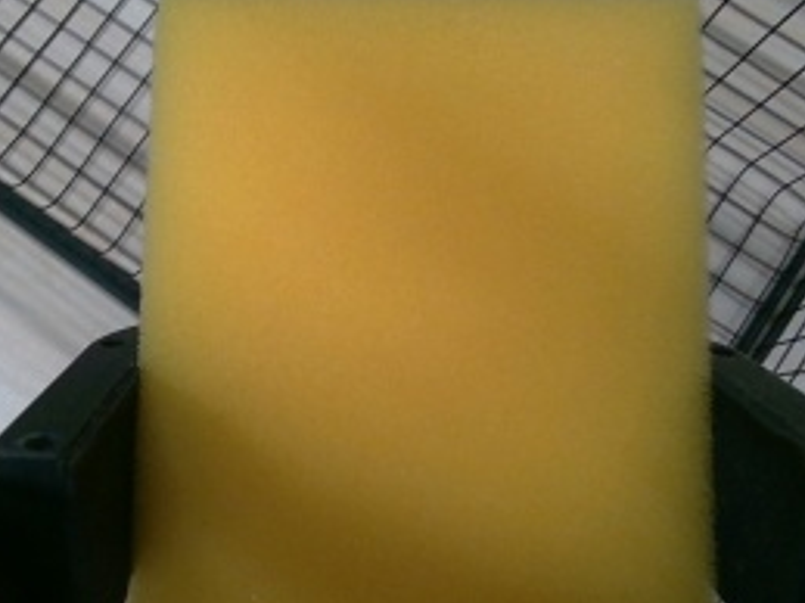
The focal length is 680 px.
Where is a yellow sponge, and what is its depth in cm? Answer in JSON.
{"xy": [424, 483], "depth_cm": 7.6}
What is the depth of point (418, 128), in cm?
7.7
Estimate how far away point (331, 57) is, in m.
0.078
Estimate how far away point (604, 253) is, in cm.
7.7
